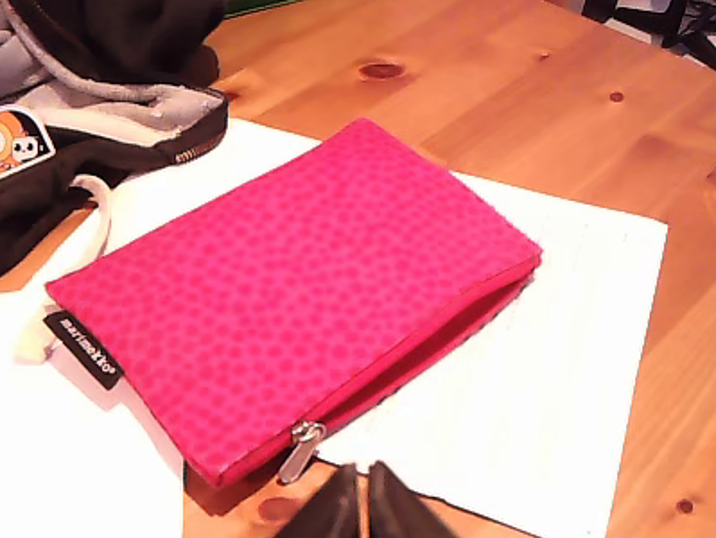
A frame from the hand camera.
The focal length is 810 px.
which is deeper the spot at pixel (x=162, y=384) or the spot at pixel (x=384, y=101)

the spot at pixel (x=384, y=101)

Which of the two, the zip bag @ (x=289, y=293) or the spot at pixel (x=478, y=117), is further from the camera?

the spot at pixel (x=478, y=117)

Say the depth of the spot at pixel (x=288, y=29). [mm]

approx. 599 millimeters

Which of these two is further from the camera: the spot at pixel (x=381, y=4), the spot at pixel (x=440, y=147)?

the spot at pixel (x=381, y=4)

